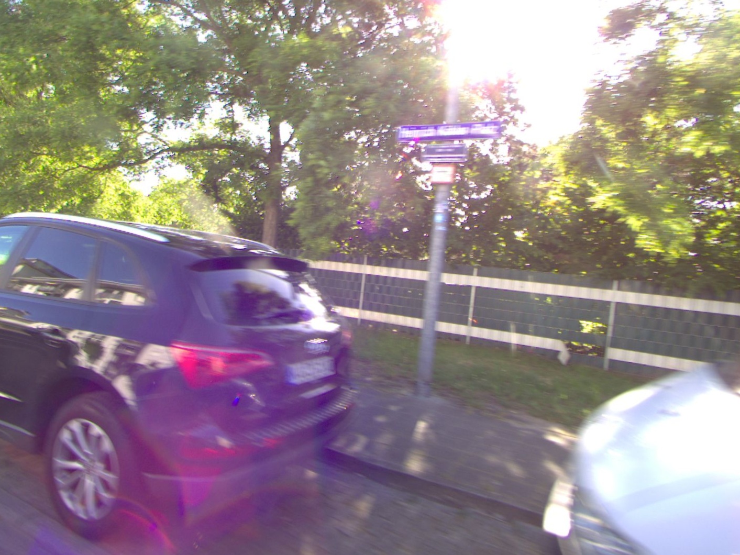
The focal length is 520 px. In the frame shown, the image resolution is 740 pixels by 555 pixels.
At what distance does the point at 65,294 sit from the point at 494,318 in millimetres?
8691

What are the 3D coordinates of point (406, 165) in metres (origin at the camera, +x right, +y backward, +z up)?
(0.52, -7.42, 1.53)

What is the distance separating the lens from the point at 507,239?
11453 mm

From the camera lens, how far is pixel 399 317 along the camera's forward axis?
1156cm

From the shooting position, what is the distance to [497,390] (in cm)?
623

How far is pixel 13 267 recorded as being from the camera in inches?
120

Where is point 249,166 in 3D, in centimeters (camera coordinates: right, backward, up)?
(-276, -1169, 245)

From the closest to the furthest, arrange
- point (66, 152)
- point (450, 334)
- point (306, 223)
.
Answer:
1. point (306, 223)
2. point (66, 152)
3. point (450, 334)

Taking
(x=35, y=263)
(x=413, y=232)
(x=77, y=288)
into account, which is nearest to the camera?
(x=35, y=263)

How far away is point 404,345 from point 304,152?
404 centimetres

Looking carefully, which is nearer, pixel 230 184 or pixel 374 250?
pixel 230 184

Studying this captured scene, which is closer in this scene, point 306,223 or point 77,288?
point 77,288

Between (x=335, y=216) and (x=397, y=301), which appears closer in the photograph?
(x=335, y=216)

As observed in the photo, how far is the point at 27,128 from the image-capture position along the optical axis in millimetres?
9784

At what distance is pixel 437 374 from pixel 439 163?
8.72ft

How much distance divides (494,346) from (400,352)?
301cm

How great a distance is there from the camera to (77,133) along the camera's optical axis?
8905 mm

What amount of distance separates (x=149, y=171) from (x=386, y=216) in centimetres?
670

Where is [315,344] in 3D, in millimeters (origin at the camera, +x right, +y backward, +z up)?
(-317, -2972, -374)

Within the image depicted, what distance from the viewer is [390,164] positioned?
7.14m

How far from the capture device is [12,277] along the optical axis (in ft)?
9.86

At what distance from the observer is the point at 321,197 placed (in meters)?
6.34

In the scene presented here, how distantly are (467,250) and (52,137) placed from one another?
826 cm
